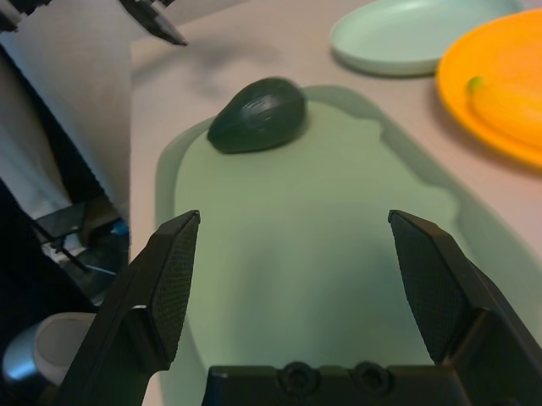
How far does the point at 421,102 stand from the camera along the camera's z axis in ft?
0.968

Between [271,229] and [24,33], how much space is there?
0.935 meters

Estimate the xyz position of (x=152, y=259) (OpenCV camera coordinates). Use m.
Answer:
(-0.032, 0.016, 0.093)

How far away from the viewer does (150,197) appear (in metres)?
0.292

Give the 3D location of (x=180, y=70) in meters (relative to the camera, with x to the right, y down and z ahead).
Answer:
(-0.121, -0.187, 0.470)

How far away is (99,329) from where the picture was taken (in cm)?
7.3

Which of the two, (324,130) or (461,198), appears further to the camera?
(324,130)

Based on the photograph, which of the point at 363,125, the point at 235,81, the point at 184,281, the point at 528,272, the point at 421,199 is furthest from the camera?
the point at 235,81

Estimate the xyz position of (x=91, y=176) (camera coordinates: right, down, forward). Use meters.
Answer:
(-0.606, -0.092, 1.153)

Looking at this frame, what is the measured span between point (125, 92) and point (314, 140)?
0.873 m

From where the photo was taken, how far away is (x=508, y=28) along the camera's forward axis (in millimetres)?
288

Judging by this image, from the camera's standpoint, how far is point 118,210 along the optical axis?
3.923ft

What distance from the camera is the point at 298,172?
26.8cm

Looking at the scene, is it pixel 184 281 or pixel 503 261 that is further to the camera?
pixel 503 261

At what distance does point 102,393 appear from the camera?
0.065 meters

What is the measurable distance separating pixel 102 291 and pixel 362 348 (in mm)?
1090

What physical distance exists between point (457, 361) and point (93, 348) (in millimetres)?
86

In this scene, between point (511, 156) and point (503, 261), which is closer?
point (503, 261)

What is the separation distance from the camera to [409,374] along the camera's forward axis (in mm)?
61

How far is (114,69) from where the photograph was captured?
93.3 centimetres

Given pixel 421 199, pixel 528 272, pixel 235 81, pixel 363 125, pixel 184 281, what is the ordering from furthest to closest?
pixel 235 81 > pixel 363 125 > pixel 421 199 > pixel 528 272 > pixel 184 281

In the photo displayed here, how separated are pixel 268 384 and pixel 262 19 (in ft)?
1.962

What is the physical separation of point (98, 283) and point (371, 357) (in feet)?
3.664
